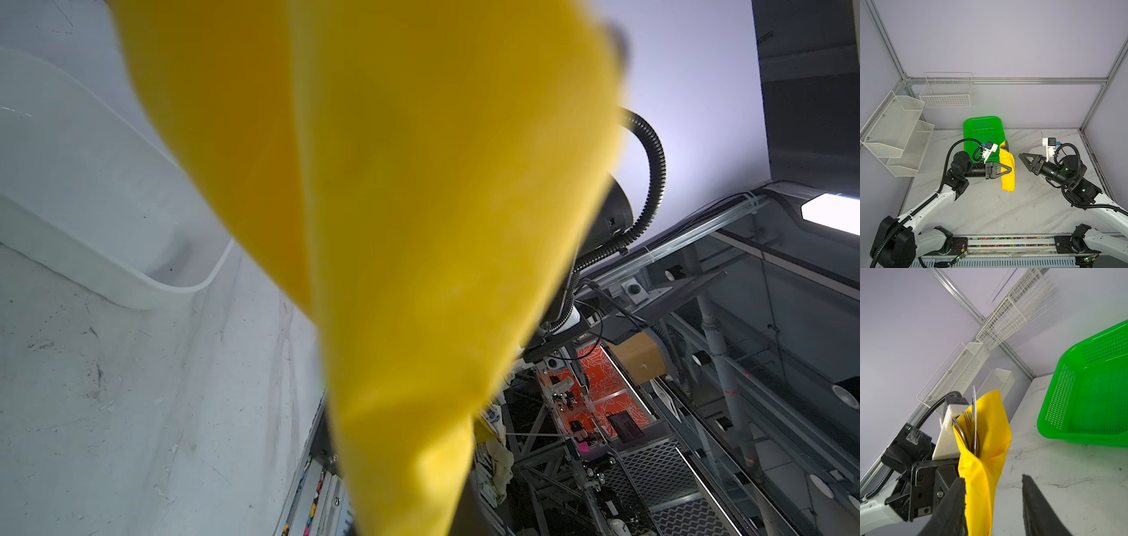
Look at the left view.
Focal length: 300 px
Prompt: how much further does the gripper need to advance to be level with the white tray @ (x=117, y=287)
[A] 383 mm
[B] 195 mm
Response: [B]

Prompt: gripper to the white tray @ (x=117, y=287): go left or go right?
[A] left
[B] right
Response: [A]

